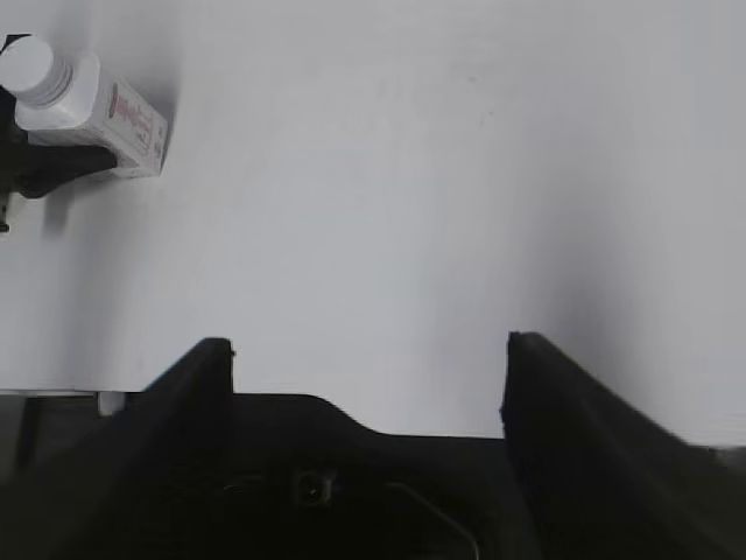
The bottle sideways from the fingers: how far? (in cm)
18.3 left
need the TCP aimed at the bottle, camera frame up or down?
up
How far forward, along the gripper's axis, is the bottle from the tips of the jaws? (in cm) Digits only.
27.6
